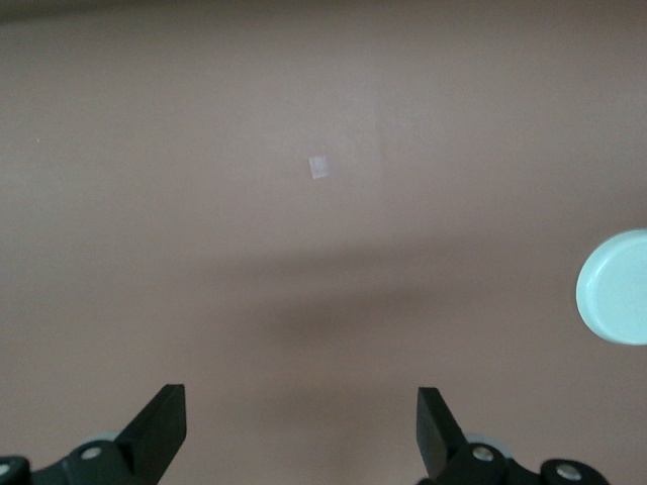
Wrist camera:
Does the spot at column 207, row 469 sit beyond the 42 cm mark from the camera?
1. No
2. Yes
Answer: 2
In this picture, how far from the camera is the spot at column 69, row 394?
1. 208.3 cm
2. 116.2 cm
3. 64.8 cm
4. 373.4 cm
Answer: 3
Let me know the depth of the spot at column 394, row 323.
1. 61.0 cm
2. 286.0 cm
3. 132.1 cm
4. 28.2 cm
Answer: 1
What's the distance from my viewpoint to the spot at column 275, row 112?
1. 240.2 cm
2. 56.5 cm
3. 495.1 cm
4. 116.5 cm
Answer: 2
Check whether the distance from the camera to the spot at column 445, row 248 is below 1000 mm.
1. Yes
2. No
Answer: 1
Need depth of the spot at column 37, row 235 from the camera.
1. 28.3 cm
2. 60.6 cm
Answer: 2
